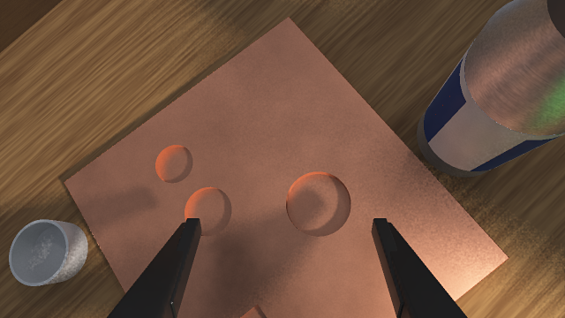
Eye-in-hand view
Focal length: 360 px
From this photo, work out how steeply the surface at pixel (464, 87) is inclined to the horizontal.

approximately 89 deg

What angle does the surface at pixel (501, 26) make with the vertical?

approximately 21 deg

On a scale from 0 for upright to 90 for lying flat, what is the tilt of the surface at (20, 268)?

approximately 1 deg

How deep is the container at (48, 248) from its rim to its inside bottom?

approximately 13 mm

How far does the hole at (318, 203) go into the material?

approximately 6 mm

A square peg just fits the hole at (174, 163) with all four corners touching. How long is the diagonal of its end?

approximately 22 mm

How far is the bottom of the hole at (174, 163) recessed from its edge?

approximately 5 mm

